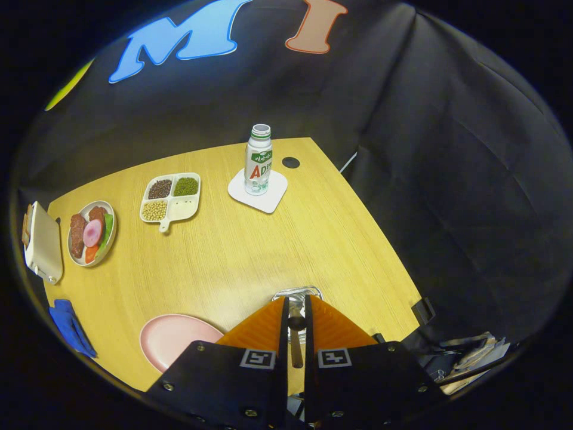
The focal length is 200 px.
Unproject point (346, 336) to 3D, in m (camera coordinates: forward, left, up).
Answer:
(0.073, -0.028, -0.066)

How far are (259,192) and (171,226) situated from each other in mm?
245

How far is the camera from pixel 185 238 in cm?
39.7

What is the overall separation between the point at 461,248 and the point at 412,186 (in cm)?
36.8

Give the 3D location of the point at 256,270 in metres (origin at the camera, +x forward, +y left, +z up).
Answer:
(0.386, 0.064, -0.131)

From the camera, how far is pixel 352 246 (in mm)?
468

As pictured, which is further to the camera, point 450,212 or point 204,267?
point 450,212

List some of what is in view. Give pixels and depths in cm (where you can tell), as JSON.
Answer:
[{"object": "wire cutlery holder", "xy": [297, 292]}, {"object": "pink plate", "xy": [170, 337], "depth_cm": 24.6}]

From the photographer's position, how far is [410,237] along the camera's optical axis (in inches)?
30.06

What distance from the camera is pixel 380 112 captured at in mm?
645

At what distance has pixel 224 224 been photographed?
1.443ft

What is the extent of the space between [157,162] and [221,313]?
1.841 feet

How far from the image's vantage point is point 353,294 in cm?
38.4

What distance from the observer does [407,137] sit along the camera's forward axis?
23.59 inches

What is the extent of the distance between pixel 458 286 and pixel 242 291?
0.907 meters

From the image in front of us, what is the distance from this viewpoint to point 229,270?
37.4cm

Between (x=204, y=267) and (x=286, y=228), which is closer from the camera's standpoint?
(x=204, y=267)

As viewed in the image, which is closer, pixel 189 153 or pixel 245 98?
pixel 245 98
